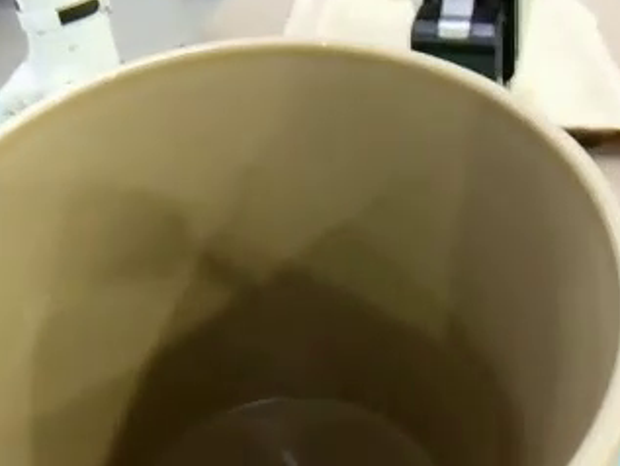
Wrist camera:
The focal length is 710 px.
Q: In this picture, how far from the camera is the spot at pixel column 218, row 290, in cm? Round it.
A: 14 centimetres
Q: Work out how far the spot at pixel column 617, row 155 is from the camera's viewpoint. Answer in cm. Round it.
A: 55 centimetres
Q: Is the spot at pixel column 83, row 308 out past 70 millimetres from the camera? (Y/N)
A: Y
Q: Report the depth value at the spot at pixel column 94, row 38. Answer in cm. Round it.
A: 86 centimetres
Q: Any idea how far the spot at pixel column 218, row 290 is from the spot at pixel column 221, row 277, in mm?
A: 3 millimetres
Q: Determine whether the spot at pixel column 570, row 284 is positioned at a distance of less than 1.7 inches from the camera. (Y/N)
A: N
